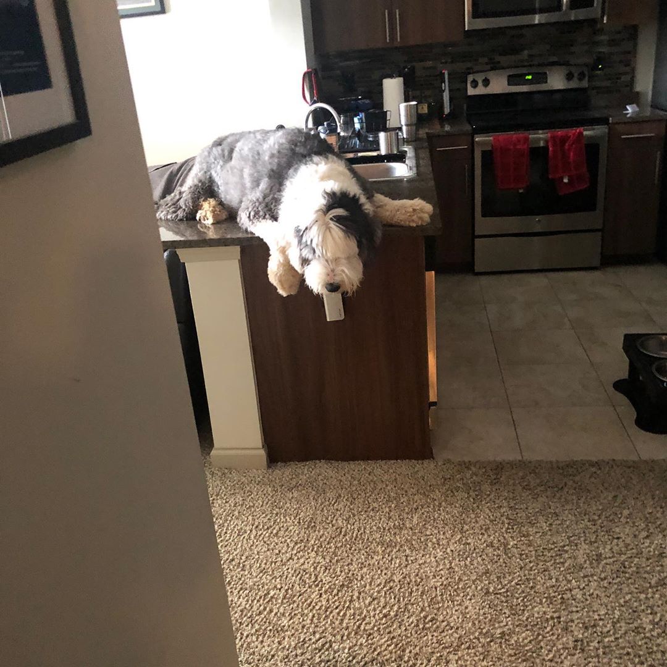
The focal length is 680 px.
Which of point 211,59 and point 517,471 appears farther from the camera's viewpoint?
point 211,59

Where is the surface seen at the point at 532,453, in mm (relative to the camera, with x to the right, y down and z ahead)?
(708, 426, 2418)

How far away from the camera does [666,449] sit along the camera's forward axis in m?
2.37

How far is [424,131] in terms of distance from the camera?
391 centimetres

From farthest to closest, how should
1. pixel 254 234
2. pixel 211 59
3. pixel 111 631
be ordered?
1. pixel 211 59
2. pixel 254 234
3. pixel 111 631

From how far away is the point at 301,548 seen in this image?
6.61ft

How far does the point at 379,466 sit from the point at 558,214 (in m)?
2.34

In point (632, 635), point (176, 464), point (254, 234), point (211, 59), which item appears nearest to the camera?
point (176, 464)

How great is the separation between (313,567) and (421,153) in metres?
1.99

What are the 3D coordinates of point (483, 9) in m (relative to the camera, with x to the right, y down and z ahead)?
(0.86, -1.85, 3.88)

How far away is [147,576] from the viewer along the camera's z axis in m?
0.96

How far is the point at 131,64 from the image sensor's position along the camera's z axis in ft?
13.3

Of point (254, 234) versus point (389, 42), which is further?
point (389, 42)

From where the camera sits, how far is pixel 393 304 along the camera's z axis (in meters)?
2.17

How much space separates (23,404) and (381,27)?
3815mm

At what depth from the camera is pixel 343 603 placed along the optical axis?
180 centimetres

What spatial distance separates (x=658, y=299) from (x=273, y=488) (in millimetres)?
2458

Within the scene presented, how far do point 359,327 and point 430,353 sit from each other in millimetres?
339

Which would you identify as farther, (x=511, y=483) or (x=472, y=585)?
(x=511, y=483)

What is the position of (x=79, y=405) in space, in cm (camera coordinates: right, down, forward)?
(-30, 8, 79)

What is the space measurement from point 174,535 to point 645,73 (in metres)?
4.29

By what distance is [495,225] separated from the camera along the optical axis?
4082 mm

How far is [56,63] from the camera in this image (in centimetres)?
73
